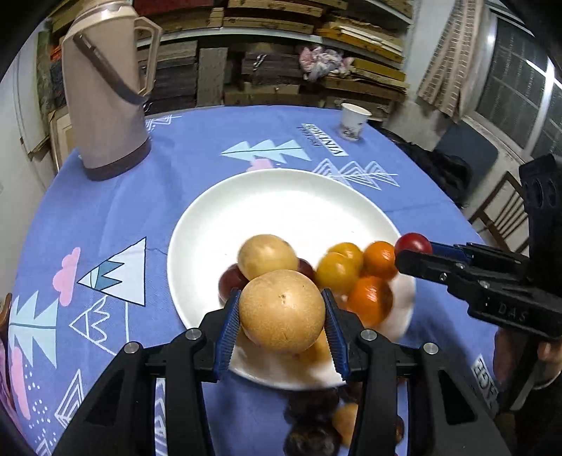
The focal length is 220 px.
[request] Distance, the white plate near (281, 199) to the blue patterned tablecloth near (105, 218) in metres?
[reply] Approximately 0.262m
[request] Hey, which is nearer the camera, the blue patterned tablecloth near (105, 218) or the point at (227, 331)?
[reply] The point at (227, 331)
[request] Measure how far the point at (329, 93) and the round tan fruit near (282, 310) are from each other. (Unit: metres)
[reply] Approximately 1.476m
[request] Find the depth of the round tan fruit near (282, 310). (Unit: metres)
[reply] Approximately 0.092m
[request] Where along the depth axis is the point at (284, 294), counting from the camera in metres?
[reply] Approximately 0.096m
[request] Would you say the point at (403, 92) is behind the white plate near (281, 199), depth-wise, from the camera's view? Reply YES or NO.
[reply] YES
